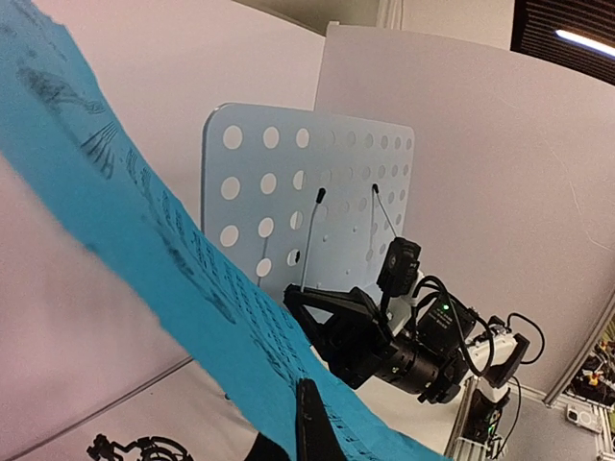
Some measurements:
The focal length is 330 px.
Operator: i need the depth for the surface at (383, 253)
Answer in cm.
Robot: ~57.5 cm
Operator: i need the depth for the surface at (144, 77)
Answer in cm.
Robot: ~50.8 cm
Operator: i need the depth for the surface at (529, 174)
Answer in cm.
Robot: ~70.1 cm
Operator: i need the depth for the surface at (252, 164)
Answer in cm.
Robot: ~29.0 cm
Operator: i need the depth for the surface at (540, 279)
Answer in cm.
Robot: ~73.7 cm
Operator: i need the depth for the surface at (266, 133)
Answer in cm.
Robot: ~29.2 cm
